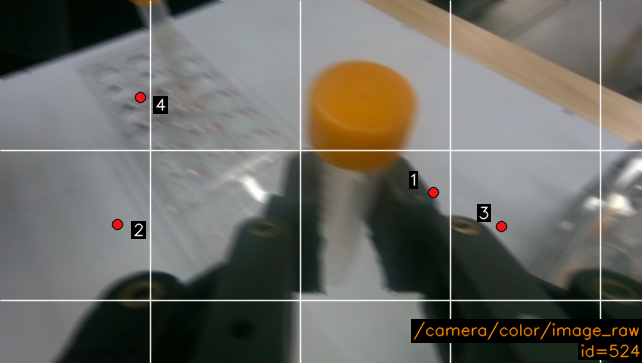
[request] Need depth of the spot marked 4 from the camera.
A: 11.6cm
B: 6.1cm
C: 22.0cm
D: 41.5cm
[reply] C
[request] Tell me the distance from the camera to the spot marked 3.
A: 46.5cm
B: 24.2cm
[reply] B
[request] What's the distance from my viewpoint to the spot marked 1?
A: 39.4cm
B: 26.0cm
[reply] B
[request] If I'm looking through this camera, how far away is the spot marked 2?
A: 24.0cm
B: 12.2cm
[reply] A
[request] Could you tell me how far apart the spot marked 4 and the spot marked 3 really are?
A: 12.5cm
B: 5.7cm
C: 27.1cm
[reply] C
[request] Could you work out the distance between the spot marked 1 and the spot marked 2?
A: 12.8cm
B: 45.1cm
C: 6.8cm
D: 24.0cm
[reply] D
